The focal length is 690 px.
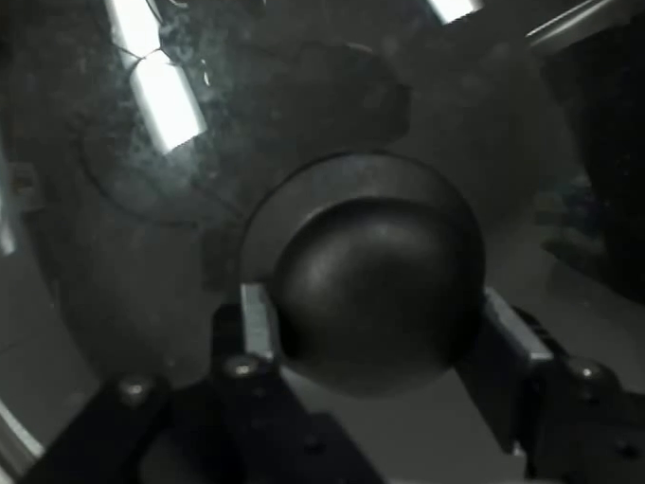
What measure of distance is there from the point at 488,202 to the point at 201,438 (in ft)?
0.391

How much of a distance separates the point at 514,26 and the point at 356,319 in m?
0.095

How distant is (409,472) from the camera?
21.8 cm

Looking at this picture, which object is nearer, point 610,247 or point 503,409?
point 503,409

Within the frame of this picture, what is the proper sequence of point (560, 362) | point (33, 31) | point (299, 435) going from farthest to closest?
point (33, 31)
point (560, 362)
point (299, 435)

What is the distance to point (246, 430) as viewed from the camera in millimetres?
104

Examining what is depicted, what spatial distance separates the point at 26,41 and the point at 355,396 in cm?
12.8

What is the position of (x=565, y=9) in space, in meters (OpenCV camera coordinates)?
(0.063, -0.061, 0.192)

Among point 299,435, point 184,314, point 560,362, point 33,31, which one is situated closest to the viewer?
point 299,435

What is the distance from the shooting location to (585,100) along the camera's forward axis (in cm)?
19.9

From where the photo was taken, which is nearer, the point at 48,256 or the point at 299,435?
the point at 299,435

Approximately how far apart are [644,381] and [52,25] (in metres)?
0.196

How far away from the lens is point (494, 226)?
20.4cm

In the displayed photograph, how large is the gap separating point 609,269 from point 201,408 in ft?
0.452

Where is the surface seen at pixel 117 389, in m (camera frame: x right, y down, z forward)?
(-0.034, 0.025, 0.113)

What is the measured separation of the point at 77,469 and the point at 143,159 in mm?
114

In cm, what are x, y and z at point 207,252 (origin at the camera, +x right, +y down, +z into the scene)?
(-3.3, 0.3, 19.9)

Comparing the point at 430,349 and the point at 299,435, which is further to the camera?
the point at 430,349

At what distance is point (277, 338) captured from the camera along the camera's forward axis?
0.144 m

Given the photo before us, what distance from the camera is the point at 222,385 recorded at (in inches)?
4.69

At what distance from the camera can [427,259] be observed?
0.149 metres

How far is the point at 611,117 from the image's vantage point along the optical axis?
200mm

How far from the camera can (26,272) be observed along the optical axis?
0.648ft
